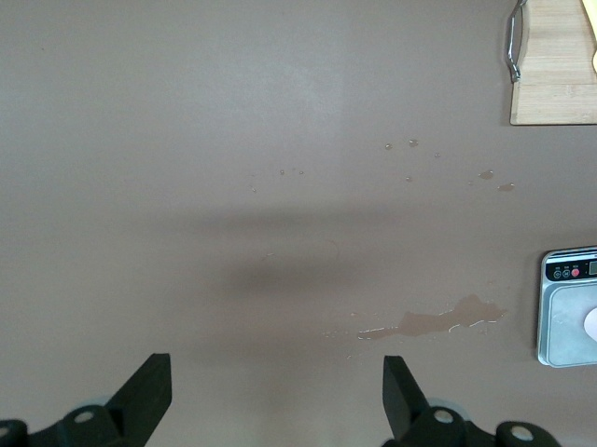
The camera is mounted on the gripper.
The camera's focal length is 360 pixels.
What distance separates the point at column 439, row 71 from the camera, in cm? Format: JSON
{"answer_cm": 51.2}
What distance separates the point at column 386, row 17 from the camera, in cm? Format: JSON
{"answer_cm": 49.3}
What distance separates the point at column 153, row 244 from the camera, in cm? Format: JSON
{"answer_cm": 55.2}
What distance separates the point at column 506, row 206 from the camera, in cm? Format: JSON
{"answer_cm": 56.2}
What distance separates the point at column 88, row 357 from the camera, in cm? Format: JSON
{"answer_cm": 58.9}
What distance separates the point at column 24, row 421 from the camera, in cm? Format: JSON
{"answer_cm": 61.0}
